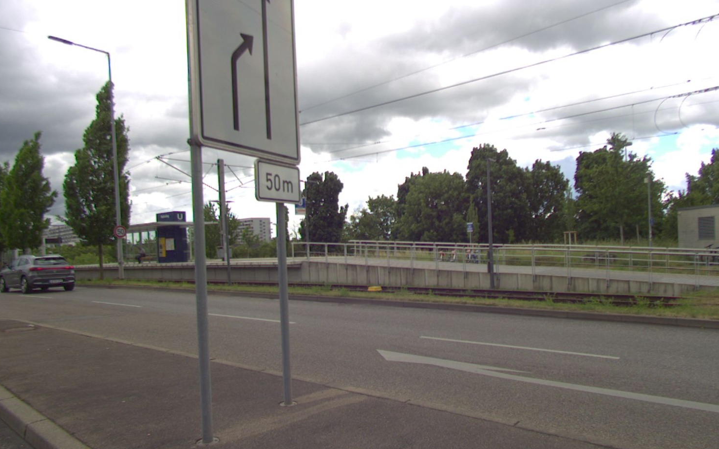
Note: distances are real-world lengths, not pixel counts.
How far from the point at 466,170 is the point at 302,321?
39782mm

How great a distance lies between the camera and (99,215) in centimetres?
2509

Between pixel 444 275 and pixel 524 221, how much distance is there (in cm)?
2711

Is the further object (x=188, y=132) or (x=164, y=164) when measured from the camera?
(x=164, y=164)

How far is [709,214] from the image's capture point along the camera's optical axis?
27.8m

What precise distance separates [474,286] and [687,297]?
708cm

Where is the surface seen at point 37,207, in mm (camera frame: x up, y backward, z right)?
(1116, -33156, -21634)

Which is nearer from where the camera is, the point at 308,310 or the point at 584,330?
the point at 584,330

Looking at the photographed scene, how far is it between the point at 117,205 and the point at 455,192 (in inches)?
1170

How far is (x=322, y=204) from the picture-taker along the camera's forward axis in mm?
60671

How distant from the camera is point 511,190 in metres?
42.8

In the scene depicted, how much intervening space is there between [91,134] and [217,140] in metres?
26.9

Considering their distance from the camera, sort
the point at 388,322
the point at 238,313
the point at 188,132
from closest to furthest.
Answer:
the point at 188,132 < the point at 388,322 < the point at 238,313

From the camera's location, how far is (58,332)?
8.78 meters

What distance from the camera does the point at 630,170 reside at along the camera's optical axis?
29391 mm

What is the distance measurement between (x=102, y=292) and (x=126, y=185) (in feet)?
28.8

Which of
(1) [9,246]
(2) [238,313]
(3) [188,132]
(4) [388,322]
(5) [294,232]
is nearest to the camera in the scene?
(3) [188,132]

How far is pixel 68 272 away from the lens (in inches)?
788

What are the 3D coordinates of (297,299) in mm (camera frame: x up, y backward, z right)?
(-2201, -14551, -1857)

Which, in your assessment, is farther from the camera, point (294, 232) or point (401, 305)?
point (294, 232)

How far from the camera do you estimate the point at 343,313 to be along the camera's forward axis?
36.9ft

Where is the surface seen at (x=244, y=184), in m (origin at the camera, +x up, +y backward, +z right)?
(2.54, -32.74, -7.63)

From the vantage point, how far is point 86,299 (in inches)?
677
